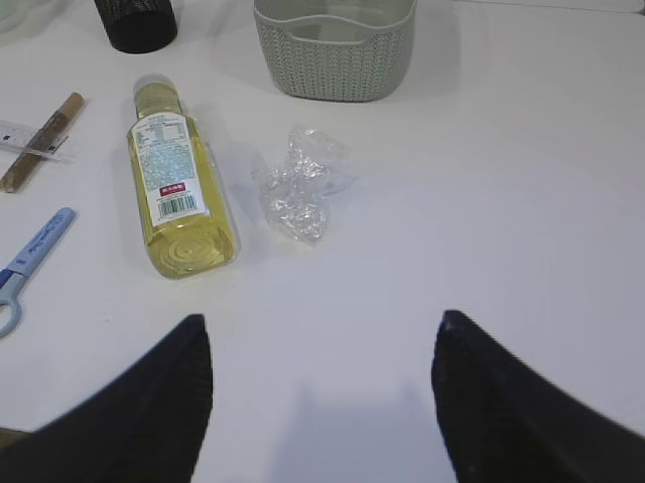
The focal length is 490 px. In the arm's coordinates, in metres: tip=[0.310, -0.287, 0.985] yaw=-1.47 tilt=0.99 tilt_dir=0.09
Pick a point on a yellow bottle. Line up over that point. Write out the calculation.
Yellow bottle: at (182, 185)
Going straight down, the gripper lands at: (311, 455)
Error right in the picture ≈ -0.093 m
Error up in the picture ≈ 0.175 m
Picture right, in the arm's axes = (cos(yaw), sin(yaw)) = (cos(-1.47), sin(-1.47)) = (0.101, -0.995)
Picture up, in the arm's axes = (-sin(yaw), cos(yaw)) = (0.995, 0.101)
Move = error right × picture right + error up × picture up = -0.093 × (0.101, -0.995) + 0.175 × (0.995, 0.101) = (0.165, 0.110) m
New position = tip + move = (0.310, -0.287) + (0.165, 0.110) = (0.475, -0.177) m
Length of the move = √(0.165² + 0.110²) = 0.198 m
Lined up before moving (within 0.02 m)? 0.198 ≥ 0.02, so no
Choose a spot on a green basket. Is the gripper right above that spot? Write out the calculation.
Green basket: at (335, 45)
Going straight down, the gripper lands at: (311, 455)
Error right in the picture ≈ 0.023 m
Error up in the picture ≈ 0.328 m
Picture right, in the arm's axes = (cos(yaw), sin(yaw)) = (cos(-1.47), sin(-1.47)) = (0.101, -0.995)
Picture up, in the arm's axes = (-sin(yaw), cos(yaw)) = (0.995, 0.101)
Move = error right × picture right + error up × picture up = 0.023 × (0.101, -0.995) + 0.328 × (0.995, 0.101) = (0.329, 0.010) m
New position = tip + move = (0.310, -0.287) + (0.329, 0.010) = (0.639, -0.277) m
Length of the move = √(0.329² + 0.010²) = 0.329 m
Lined up (within 0.02 m)? 0.329 ≥ 0.02, so no
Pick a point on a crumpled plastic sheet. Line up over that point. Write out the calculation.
Crumpled plastic sheet: at (299, 185)
Going straight down, the gripper lands at: (311, 455)
Error right in the picture ≈ -0.008 m
Error up in the picture ≈ 0.219 m
Picture right, in the arm's axes = (cos(yaw), sin(yaw)) = (cos(-1.47), sin(-1.47)) = (0.101, -0.995)
Picture up, in the arm's axes = (-sin(yaw), cos(yaw)) = (0.995, 0.101)
Move = error right × picture right + error up × picture up = -0.008 × (0.101, -0.995) + 0.219 × (0.995, 0.101) = (0.217, 0.030) m
New position = tip + move = (0.310, -0.287) + (0.217, 0.030) = (0.527, -0.257) m
Length of the move = √(0.217² + 0.030²) = 0.219 m
Lined up before moving (within 0.02 m)? 0.219 ≥ 0.02, so no
